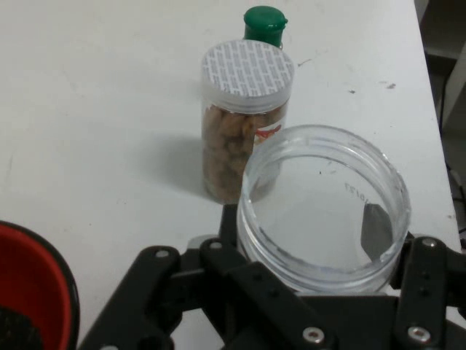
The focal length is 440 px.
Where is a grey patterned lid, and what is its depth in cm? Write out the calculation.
Location: (246, 73)
Endpoints: (202, 76), (293, 76)
Size in pixels = 293 - 202 = 91 px
Real size: about 6.1 cm
Distance = focal length * real size / size in pixels = 440 * 6.1 / 91 = 29.5 cm
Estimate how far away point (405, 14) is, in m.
0.61
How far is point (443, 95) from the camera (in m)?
1.19
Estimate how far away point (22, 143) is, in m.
0.41
